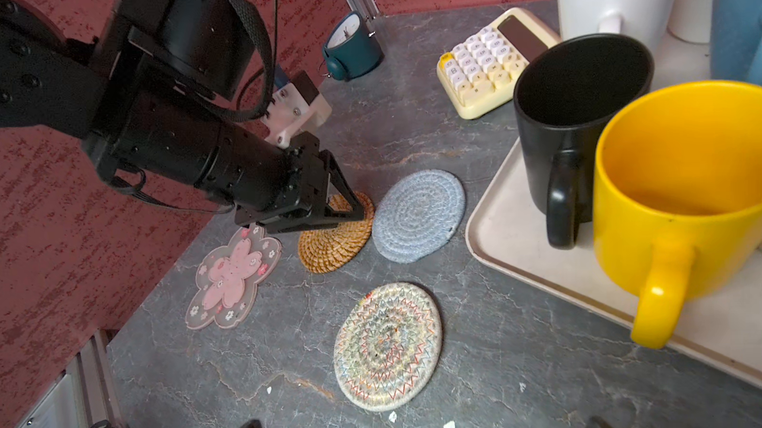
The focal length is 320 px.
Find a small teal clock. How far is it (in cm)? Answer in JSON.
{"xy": [352, 50], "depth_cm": 50.8}
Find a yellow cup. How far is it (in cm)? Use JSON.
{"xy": [706, 153], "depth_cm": 18.3}
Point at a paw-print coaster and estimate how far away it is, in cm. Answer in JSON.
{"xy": [239, 263], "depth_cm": 44.0}
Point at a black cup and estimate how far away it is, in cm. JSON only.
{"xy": [594, 71], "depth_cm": 23.0}
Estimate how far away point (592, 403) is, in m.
0.207
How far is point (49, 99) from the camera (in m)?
0.167
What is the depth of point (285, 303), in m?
0.370
